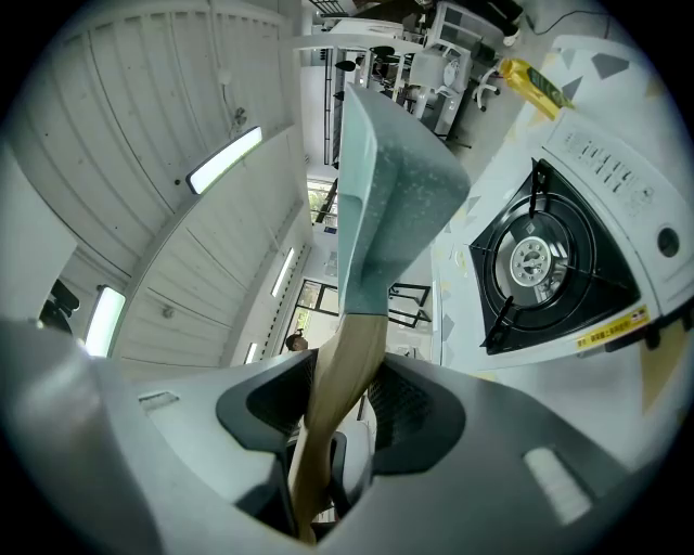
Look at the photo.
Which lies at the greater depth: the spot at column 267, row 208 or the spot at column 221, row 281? spot at column 267, row 208
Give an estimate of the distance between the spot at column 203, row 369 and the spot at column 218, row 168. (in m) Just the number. 2.67
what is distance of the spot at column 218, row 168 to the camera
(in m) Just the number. 1.16
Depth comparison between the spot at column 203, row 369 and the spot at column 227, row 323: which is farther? spot at column 227, row 323
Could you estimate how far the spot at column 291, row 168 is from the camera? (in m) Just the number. 3.19
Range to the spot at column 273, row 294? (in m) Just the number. 3.26
